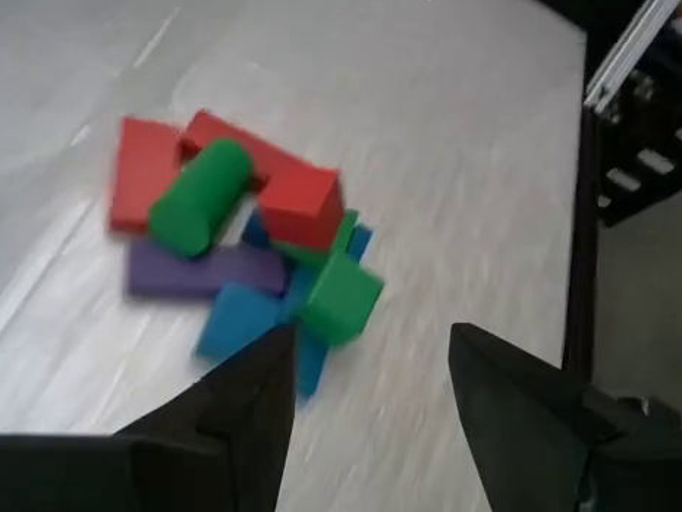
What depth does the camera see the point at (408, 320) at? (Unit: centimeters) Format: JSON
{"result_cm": 27.7}
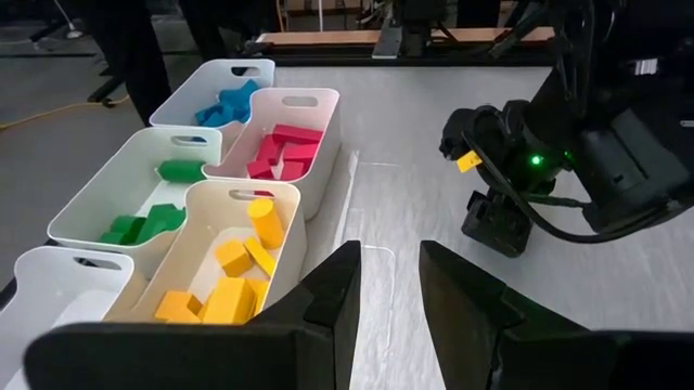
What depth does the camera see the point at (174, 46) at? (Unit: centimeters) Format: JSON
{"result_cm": 304.6}
